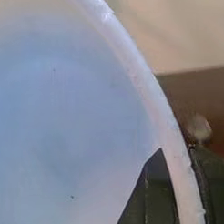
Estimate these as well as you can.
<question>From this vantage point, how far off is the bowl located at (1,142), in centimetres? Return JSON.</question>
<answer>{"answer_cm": 14.6}</answer>
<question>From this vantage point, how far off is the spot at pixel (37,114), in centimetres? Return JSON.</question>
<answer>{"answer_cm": 13.4}</answer>
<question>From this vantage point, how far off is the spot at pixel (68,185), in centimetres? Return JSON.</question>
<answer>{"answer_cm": 13.4}</answer>
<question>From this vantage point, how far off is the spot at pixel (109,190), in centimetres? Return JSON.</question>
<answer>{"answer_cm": 12.3}</answer>
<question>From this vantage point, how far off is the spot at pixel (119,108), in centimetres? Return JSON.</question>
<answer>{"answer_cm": 11.0}</answer>
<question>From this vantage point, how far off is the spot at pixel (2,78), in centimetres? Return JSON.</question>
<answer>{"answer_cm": 13.5}</answer>
